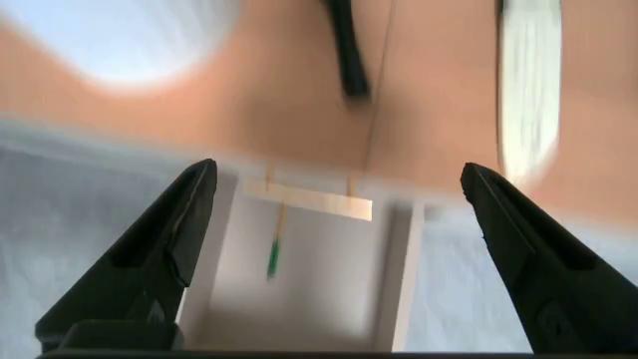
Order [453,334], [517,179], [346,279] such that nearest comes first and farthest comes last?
1. [517,179]
2. [346,279]
3. [453,334]

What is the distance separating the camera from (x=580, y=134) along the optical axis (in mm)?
247

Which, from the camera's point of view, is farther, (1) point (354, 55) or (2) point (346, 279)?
(2) point (346, 279)

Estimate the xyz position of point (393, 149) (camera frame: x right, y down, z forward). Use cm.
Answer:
(5.6, -2.2, 23.9)

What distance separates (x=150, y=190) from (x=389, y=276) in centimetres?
74.7

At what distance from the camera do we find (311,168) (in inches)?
9.20

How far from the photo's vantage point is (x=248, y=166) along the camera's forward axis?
0.776 ft

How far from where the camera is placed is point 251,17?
25.4 cm

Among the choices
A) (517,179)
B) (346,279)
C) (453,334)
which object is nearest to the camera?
(517,179)

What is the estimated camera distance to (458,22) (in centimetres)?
26.6

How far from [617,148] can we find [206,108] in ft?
1.023

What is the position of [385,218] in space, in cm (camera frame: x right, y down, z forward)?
(12.3, 7.2, 58.7)

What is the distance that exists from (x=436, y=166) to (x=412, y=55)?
0.092 meters

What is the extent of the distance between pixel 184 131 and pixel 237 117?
0.040 m

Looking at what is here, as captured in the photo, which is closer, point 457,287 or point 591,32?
point 591,32

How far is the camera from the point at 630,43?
26.4 cm

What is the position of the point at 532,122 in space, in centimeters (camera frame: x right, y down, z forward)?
(15.8, -4.1, 23.7)

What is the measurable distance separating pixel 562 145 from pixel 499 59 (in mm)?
80

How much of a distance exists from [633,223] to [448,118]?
5.97 inches

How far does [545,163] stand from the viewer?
23.7 centimetres

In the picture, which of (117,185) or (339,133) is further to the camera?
(117,185)

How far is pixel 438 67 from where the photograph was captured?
0.839 feet

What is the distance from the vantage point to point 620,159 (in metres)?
0.243
